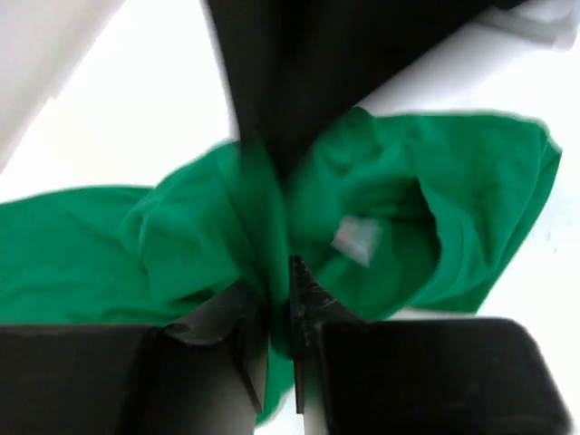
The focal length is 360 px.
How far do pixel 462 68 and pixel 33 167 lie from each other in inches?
18.18

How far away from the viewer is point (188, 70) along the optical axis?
39.3 centimetres

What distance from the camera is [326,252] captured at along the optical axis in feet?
0.916

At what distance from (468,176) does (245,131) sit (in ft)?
0.807

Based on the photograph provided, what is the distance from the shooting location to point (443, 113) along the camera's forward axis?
309mm

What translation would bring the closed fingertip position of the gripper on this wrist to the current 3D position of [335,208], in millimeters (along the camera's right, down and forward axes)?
(40, -27, 131)

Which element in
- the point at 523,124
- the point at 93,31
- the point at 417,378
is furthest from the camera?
the point at 93,31

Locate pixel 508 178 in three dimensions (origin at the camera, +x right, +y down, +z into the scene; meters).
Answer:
(0.161, -0.033, 0.261)

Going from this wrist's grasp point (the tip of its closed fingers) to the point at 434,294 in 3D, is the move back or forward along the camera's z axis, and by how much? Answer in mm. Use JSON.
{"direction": "forward", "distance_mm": 95}

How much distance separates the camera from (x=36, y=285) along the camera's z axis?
32.0 centimetres

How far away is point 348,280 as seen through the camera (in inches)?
10.78

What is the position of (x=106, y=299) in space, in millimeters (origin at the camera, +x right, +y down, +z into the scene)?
(-157, 65, 297)

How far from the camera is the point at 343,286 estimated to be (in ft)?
0.896

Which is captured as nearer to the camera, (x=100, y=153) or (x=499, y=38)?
(x=499, y=38)

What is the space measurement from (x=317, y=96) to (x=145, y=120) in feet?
1.213

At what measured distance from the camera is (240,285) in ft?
0.355

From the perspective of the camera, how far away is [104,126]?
38.9 centimetres

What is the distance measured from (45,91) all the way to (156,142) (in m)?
0.182

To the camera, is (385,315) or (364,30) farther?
(385,315)

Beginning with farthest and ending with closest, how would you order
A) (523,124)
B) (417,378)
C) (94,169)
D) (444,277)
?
1. (94,169)
2. (523,124)
3. (444,277)
4. (417,378)

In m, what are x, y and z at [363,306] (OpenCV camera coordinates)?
(0.053, 0.062, 0.262)

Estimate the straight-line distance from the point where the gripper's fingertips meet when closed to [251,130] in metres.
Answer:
0.076

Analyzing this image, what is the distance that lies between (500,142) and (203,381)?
29.1cm

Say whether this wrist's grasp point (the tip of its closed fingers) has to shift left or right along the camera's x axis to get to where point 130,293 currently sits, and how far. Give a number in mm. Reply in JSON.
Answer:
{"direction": "left", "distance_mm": 131}

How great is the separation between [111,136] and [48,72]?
136 mm

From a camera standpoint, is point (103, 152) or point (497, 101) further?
point (103, 152)

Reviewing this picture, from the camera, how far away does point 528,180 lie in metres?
0.257
